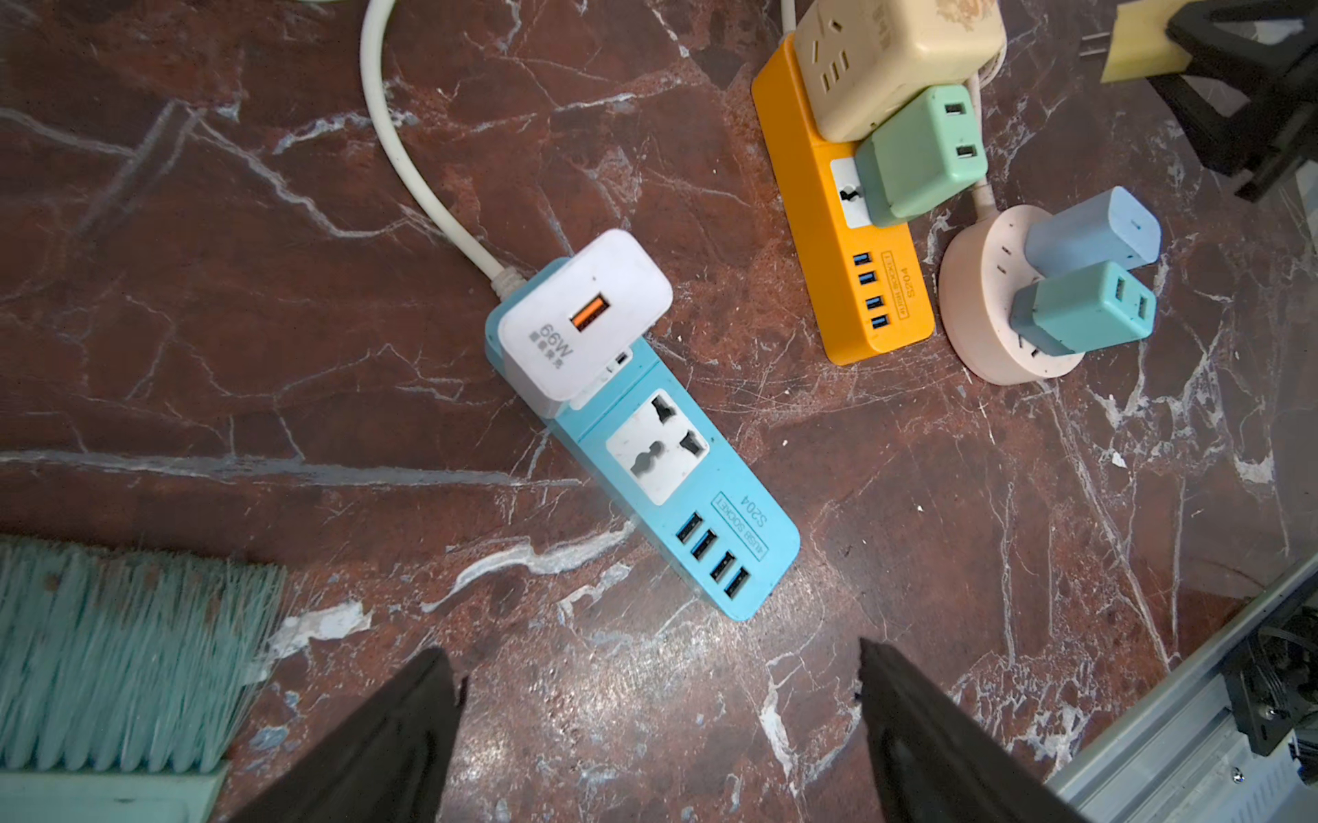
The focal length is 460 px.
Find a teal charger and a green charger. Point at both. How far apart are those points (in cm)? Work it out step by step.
Teal charger: at (1076, 310), depth ≈ 23.7 cm
Green charger: at (919, 152), depth ≈ 20.5 cm
Difference in the image plane ≈ 11.6 cm
Depth difference = 23.7 - 20.5 = 3.2 cm
Total distance = sqrt(difference in the image plane^2 + depth difference^2) = sqrt(11.6^2 + 3.2^2) = 12.0 cm
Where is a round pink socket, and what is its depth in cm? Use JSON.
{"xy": [976, 313], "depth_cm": 26.9}
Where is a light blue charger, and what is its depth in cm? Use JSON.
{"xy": [1091, 227], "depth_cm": 24.7}
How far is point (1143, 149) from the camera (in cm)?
38.5
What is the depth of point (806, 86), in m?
0.226
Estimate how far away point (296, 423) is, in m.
0.175
